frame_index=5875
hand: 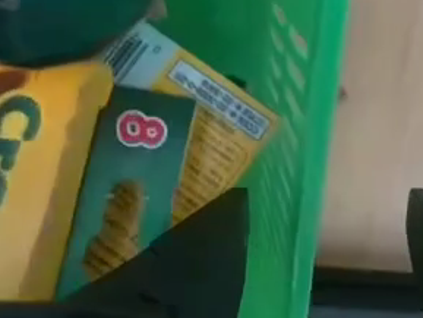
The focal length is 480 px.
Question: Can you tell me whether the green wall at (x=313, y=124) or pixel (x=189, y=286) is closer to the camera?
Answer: Between the green wall at (x=313, y=124) and pixel (x=189, y=286), the one that comes first in depth is pixel (x=189, y=286).

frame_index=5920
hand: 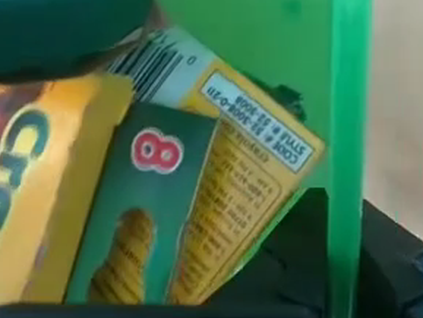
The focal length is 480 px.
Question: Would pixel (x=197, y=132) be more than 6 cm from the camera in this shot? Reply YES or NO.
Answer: YES

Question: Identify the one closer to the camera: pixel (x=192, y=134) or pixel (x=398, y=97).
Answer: Of pixel (x=192, y=134) and pixel (x=398, y=97), the shallower in depth is pixel (x=192, y=134).

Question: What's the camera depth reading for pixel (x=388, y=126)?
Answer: The depth of pixel (x=388, y=126) is 16.0 cm.

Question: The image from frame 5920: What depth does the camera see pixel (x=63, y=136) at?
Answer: Pixel (x=63, y=136) is at a depth of 9.1 cm.

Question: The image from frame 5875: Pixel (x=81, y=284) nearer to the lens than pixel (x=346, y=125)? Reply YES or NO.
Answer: YES

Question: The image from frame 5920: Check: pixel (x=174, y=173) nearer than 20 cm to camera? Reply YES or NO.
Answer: YES

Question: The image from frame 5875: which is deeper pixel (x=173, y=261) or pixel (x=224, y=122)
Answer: Comparing pixel (x=173, y=261) with pixel (x=224, y=122), the object at greater depth is pixel (x=224, y=122).

